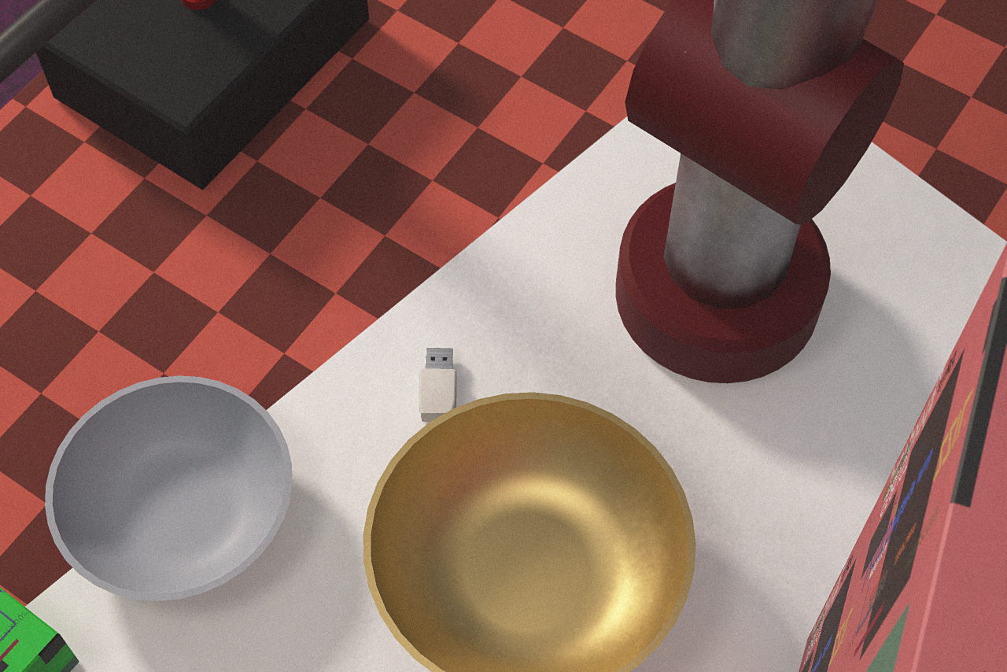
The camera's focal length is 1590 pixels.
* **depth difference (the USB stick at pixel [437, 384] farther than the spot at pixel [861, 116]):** 11.4 centimetres
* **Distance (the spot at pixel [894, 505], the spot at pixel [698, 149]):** 17.4 centimetres
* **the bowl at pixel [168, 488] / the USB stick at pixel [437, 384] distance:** 12.1 centimetres
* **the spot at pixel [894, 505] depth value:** 46.2 centimetres
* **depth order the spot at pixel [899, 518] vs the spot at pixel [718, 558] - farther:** the spot at pixel [718, 558]
